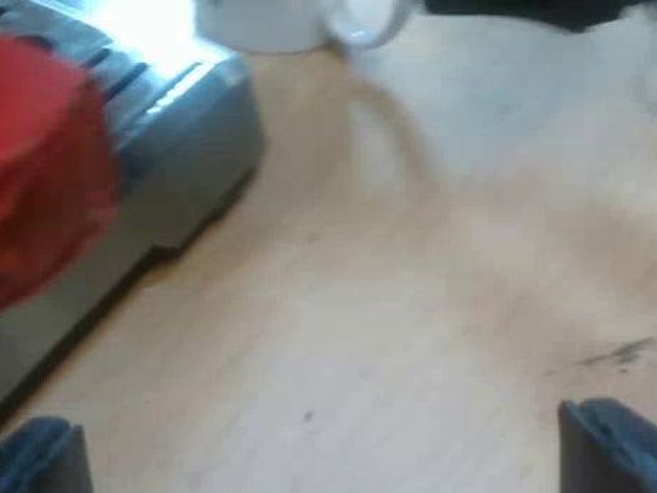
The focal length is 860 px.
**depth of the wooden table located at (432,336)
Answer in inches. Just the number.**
12.0

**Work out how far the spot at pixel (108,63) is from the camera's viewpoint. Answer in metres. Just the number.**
0.302

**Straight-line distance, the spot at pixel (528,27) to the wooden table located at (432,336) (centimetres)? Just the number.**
23.0

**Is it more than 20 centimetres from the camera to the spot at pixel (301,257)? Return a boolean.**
True

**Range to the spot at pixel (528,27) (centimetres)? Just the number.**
46.7

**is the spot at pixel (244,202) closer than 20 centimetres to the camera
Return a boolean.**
False

